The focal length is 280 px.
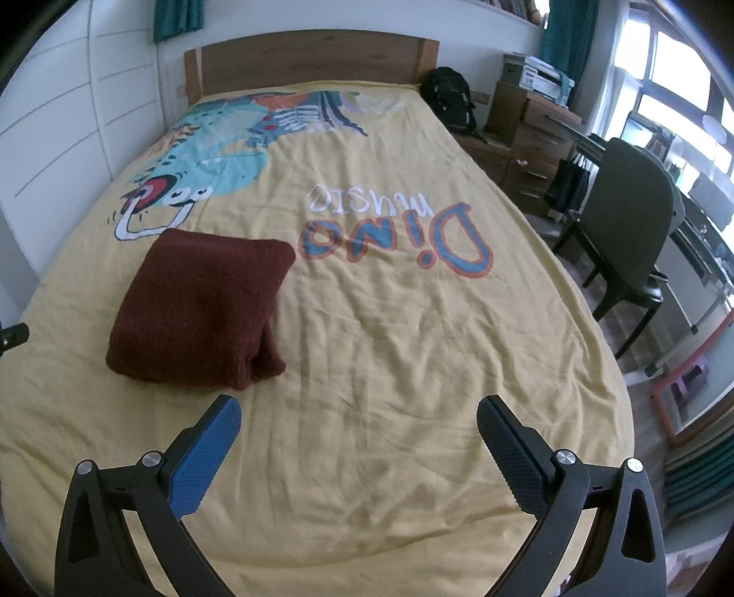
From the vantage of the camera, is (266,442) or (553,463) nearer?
(553,463)

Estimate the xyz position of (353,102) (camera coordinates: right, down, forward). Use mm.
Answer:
(-38, -1031, 1109)

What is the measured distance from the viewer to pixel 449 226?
55.1 cm

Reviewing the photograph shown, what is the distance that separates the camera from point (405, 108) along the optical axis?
113.0cm

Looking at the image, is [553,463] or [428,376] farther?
[428,376]

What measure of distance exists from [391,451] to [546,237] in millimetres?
1870

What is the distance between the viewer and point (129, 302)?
288 millimetres

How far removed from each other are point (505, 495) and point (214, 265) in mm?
459

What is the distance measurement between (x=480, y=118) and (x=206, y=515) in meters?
2.31

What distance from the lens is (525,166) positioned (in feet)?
4.64

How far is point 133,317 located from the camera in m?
0.28

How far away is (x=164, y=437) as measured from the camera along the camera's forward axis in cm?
26.2

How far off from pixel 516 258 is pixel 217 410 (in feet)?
1.89

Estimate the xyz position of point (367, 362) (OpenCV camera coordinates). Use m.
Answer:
(0.007, 0.062, 0.351)

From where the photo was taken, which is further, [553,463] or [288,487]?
[288,487]

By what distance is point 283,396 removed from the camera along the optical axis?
31.8 centimetres

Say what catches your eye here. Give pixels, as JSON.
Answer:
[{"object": "dark chair", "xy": [629, 220]}]

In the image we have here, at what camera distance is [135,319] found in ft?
0.90
